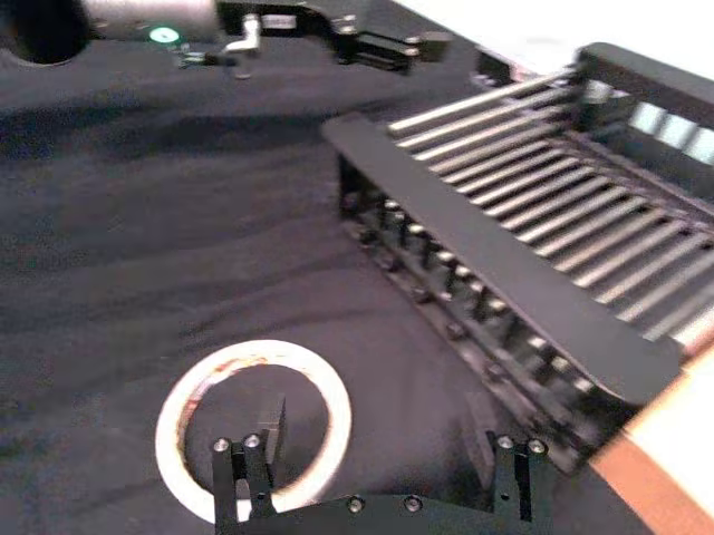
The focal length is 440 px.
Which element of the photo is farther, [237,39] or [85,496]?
[237,39]

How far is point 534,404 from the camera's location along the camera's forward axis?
218 mm

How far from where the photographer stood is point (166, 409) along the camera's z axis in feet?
0.730

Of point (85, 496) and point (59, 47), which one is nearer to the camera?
point (85, 496)

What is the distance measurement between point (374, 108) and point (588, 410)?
0.374 metres

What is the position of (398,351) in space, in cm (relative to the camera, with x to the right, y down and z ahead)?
(2.3, 4.5, 25.5)

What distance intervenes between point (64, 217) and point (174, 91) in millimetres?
227

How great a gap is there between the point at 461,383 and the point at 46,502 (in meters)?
0.208

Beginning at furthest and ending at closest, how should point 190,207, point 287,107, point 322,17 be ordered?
point 287,107, point 190,207, point 322,17

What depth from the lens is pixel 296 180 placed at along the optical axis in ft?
1.229

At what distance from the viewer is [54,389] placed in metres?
0.239

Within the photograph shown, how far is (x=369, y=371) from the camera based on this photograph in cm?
24.6

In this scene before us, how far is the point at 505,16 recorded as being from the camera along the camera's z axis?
21.42 inches

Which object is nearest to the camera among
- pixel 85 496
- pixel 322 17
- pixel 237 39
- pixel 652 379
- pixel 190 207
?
pixel 652 379

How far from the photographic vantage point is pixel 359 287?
0.290 m

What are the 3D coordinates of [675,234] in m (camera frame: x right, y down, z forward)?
(0.231, -0.029, 0.319)

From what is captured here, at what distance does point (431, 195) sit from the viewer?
21.3 centimetres

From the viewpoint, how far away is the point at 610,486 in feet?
0.664

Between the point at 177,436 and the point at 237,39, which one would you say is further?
the point at 237,39

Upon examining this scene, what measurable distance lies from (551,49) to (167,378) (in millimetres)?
464

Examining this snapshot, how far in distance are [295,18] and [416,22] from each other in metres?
0.444

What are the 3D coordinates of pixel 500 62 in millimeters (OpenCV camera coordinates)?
(146, -220, 454)

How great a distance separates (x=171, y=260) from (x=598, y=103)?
367mm
